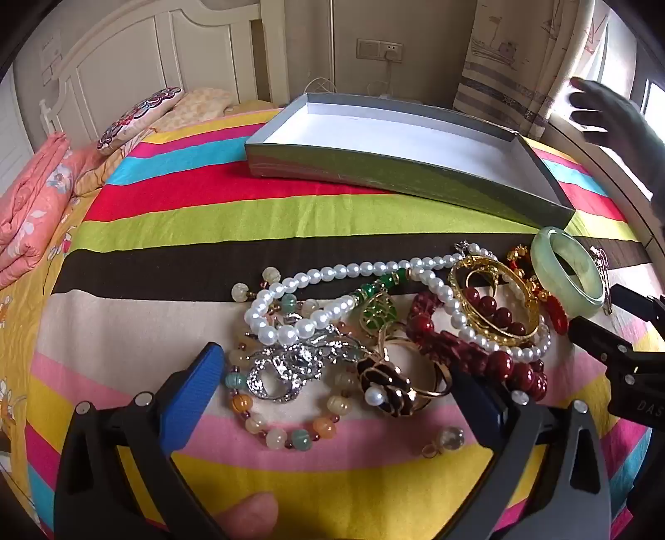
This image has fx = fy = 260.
**please estimate depth for pixel (153, 316)
Use centimeters. Format: JSON**
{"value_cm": 12.4}

**please estimate depth for pixel (242, 363)
Use centimeters. Format: JSON**
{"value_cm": 10.6}

**please estimate depth for pixel (158, 327)
Use centimeters. Format: JSON**
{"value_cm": 12.0}

**please estimate depth for pixel (208, 422)
Use centimeters. Format: JSON**
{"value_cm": 9.3}

**please estimate depth for pixel (511, 143)
Use centimeters. Format: JSON**
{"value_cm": 24.5}

